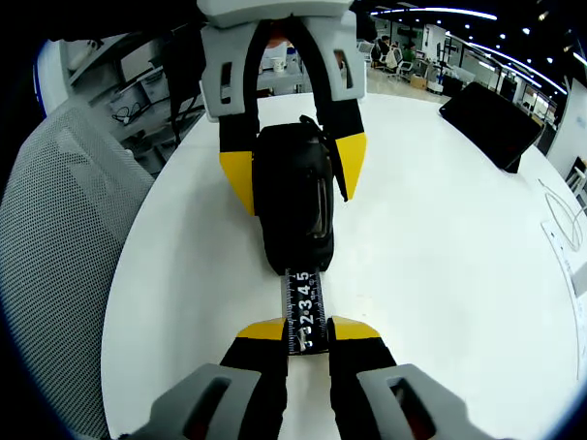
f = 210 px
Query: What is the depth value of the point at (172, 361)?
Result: 10.4 centimetres.
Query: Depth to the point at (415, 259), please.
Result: 14.2 centimetres.
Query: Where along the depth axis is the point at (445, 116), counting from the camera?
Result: 33.2 centimetres.
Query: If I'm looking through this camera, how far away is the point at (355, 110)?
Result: 11.0 centimetres.
